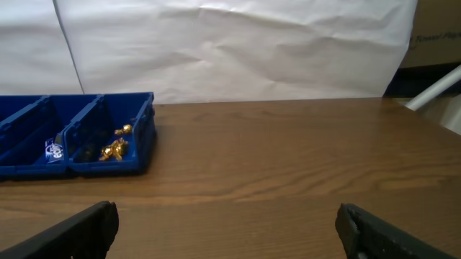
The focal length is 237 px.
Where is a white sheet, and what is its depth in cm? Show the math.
Pixel: (230, 50)
Opposite edges: (73, 52), (406, 52)
Span in pixels = 406 - 73 = 333 px
Real span ≈ 79.2 cm
Distance from the camera = focal length × real span / span in pixels = 237 × 79.2 / 333 = 56.4 cm
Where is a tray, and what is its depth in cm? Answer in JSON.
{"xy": [108, 167], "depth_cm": 34.7}
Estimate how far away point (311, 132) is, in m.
0.492
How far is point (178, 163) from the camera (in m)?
0.399
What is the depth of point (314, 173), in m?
0.381
